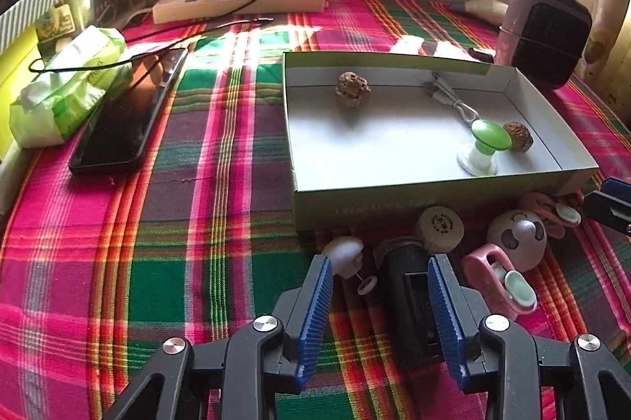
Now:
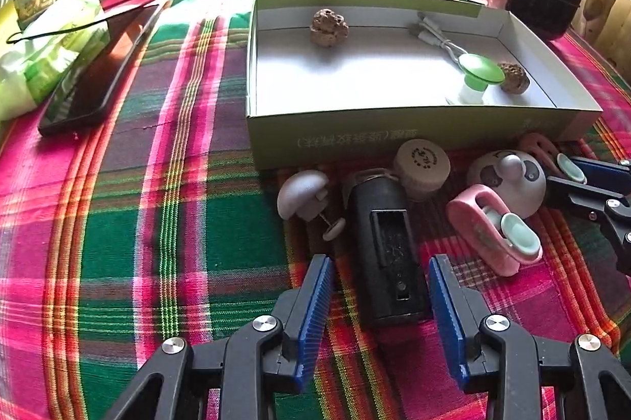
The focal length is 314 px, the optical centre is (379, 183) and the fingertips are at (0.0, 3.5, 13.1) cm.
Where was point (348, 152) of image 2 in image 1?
[376, 216]
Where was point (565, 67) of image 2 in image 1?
[565, 124]
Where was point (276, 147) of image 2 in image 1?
[318, 214]
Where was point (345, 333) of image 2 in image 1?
[377, 370]
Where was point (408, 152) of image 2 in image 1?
[428, 219]
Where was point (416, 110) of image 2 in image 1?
[435, 184]
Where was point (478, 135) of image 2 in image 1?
[487, 199]
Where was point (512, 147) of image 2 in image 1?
[516, 207]
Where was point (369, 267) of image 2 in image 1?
[401, 319]
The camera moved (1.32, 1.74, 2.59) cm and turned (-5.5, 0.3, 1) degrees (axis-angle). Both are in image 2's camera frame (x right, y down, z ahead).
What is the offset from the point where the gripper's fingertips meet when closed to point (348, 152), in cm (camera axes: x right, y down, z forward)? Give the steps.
In image 1: (376, 216)
Lens distortion: small
With the camera's turn undone = (376, 216) rotated by (5.5, -0.3, -1) degrees = (375, 186)
Disparity in y = 186 - 152 = 34 px
Pixels from centre = 186 - 183 = 3 px
Depth = (focal length * move down - pixels from centre * move ahead) / disparity = (314 * 1.74 - 3 * 2.59) / 34 = (546.36 - 7.77) / 34 = 538.59 / 34 = 15.8 cm
Right of the camera = (x - centre x) * depth / focal length = (348 - 379) * 15.8 / 314 = -1.6 cm
Down from the camera = (y - centre y) * depth / focal length = (152 - 183) * 15.8 / 314 = -1.6 cm
From the fingertips = (right, down, depth) - fingertips = (-1.6, -1.6, 15.8) - (0.0, 3.5, 13.1) = (-1.6, -5.1, 2.7) cm
Between the fingers? no
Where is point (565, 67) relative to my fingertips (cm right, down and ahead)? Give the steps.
In image 1: (565, 124)
Lens distortion: too large to triangulate
Estimated depth ≈ 21.7 cm
Right of the camera ≈ 15.6 cm
Down from the camera ≈ -9.8 cm
From the fingertips = (right, down, depth) - fingertips = (15.6, -9.8, 21.7) - (0.0, 3.5, 13.1) = (15.6, -13.3, 8.6) cm
Between the fingers? no
